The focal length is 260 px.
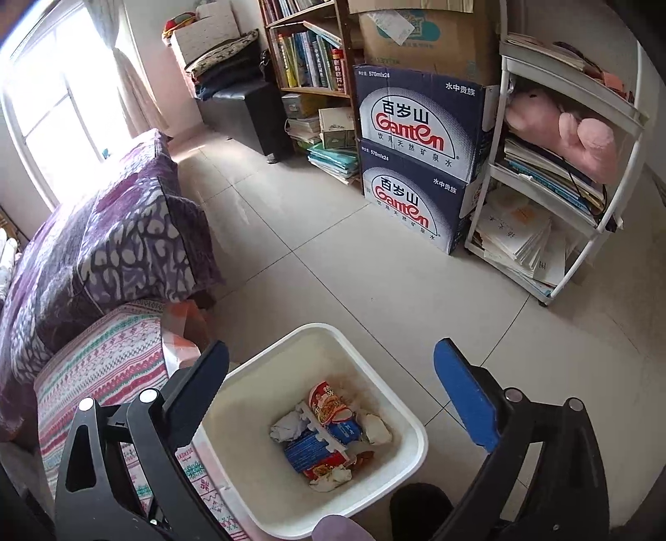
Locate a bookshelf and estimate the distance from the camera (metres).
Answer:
[312,53], 0.654 metres

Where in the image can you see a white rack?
[554, 174]

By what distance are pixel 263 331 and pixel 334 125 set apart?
2.230 ft

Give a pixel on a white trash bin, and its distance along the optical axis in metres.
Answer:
[412,420], 0.230 metres

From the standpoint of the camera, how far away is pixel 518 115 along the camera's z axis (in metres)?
0.323

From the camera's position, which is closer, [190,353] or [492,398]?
[492,398]

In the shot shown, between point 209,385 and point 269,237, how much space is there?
0.778 meters

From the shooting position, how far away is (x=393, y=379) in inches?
20.07

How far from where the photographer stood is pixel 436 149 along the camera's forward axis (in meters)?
0.512

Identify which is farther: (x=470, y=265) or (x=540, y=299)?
(x=470, y=265)

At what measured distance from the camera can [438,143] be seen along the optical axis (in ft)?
1.624

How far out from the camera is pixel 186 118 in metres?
1.755

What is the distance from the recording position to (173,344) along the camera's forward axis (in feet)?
1.138

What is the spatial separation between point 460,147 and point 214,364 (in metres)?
0.572

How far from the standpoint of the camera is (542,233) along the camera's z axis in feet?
1.716

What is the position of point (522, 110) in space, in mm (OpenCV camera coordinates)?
(362, -308, 315)

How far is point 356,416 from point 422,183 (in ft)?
1.834

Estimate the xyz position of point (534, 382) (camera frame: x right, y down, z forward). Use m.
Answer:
(0.479, 0.263, 0.426)

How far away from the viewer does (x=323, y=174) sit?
1017 mm

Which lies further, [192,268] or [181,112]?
[181,112]
